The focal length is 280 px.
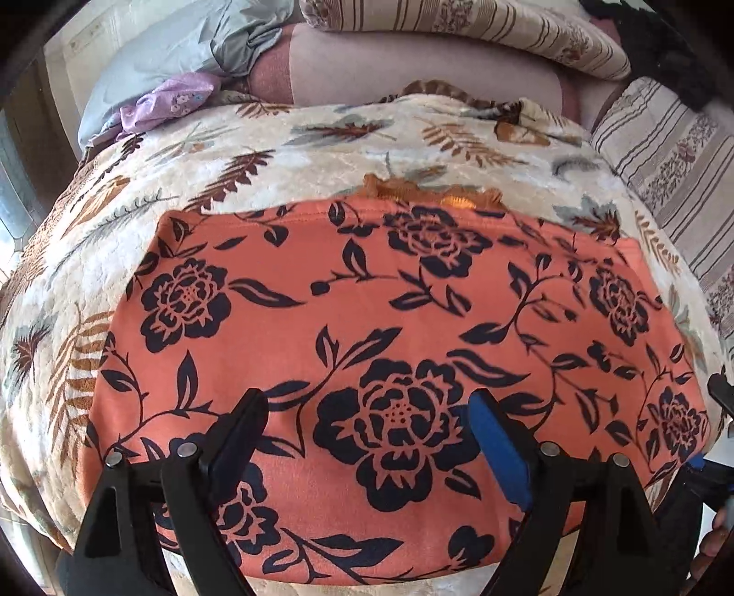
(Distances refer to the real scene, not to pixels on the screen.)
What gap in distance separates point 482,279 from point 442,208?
0.248ft

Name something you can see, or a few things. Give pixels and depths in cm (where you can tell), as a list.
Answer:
- purple cloth (174, 98)
- leaf-patterned blanket (320, 151): 29.4 cm

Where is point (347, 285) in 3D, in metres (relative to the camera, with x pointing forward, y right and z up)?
(0.164, -0.011, 0.018)

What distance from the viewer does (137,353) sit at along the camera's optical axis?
0.13 meters

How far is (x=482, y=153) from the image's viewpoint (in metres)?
0.32

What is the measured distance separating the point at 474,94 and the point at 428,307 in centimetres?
53.9

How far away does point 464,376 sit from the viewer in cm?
13.2

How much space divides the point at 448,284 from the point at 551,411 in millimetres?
98

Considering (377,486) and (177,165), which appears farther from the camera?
(177,165)

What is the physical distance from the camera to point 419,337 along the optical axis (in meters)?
0.15

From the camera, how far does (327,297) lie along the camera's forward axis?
0.16 m

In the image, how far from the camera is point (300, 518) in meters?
0.10

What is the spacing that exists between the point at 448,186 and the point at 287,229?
179 millimetres

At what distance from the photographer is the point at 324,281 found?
0.17 metres

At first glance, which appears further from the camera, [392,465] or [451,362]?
[451,362]

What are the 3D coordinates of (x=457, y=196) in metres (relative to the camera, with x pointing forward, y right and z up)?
(0.236, 0.085, 0.110)

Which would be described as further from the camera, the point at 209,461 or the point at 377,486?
the point at 377,486

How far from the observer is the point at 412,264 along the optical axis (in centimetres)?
17.6
